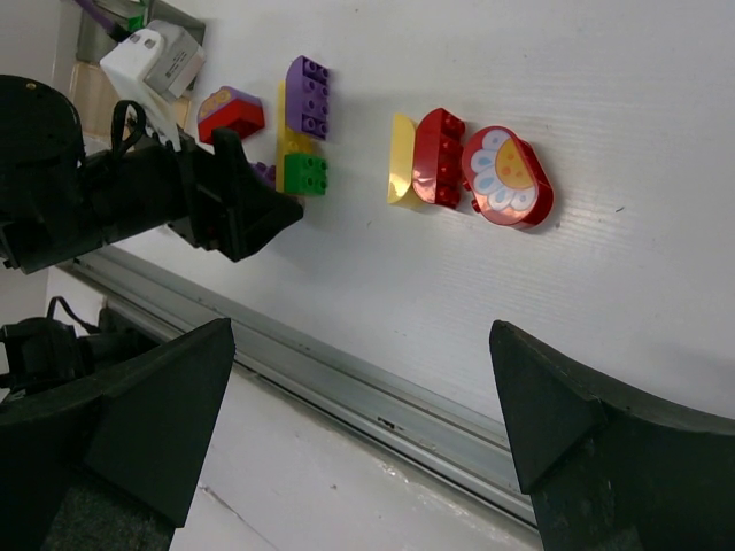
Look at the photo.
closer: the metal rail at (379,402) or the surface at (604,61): surface at (604,61)
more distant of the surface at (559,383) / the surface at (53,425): surface at (559,383)
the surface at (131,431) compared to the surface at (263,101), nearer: surface at (131,431)
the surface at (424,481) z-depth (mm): 337
